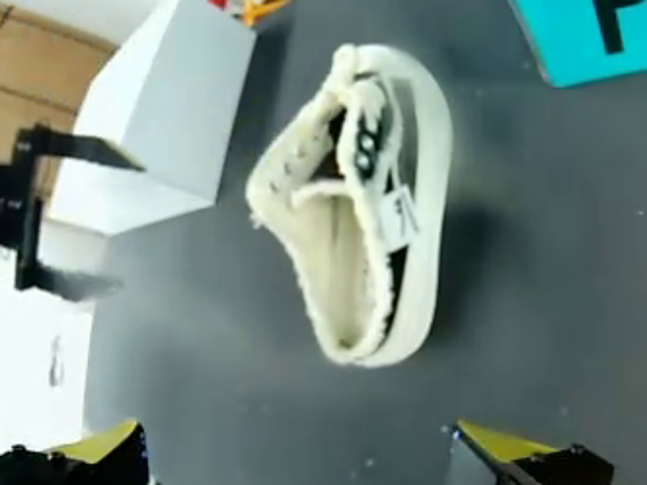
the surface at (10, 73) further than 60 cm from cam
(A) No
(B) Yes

(B) Yes

